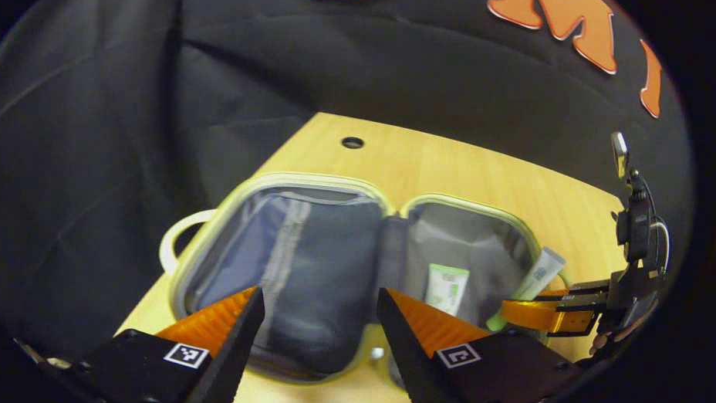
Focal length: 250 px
Let me know the depth of the spot at pixel [457, 99].
Answer:
about 51.9 cm
Depth reading at the spot at pixel [223, 61]?
Answer:
about 53.3 cm
Please compare the spot at pixel [232, 256] and the spot at pixel [476, 135] and say which is nearer to the camera.
Answer:
the spot at pixel [232, 256]
